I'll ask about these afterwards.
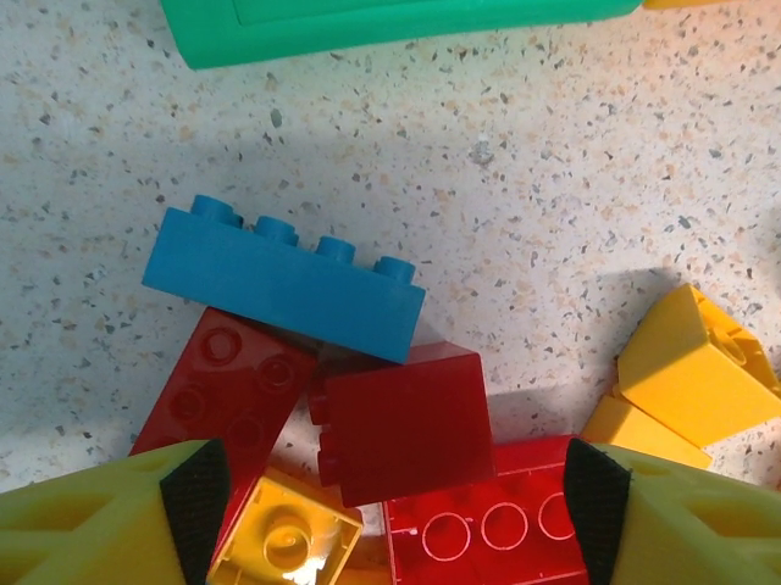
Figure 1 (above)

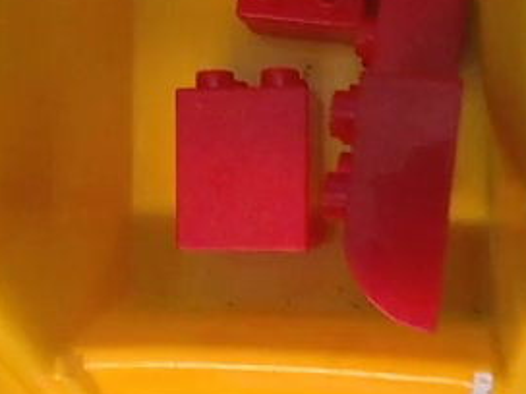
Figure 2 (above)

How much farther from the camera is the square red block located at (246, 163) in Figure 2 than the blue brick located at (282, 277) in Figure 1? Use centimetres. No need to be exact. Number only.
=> 6
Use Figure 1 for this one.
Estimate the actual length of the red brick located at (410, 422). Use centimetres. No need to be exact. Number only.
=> 5
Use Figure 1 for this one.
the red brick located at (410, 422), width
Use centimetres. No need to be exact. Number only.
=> 3
